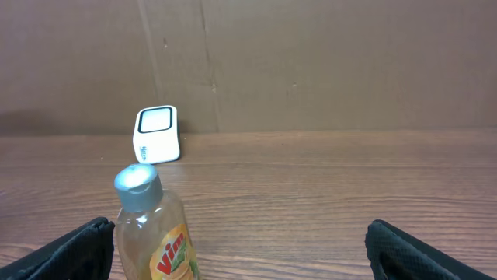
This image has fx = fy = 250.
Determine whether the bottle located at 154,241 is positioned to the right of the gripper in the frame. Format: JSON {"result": false}
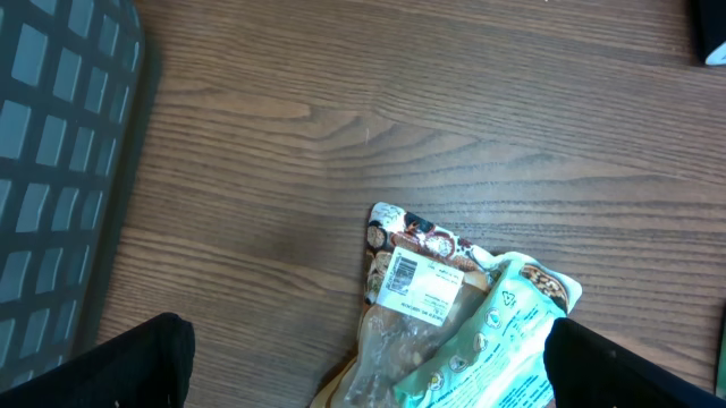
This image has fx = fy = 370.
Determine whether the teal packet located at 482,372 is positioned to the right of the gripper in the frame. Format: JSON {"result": true}
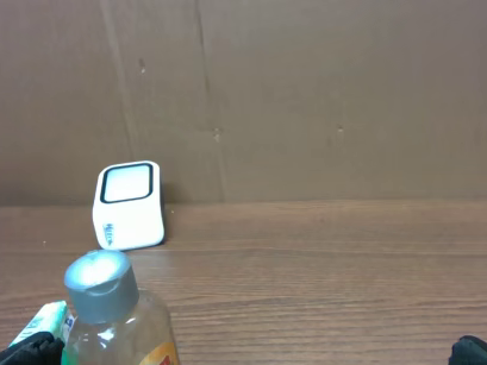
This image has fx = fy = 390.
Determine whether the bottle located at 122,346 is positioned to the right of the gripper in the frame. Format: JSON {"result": false}
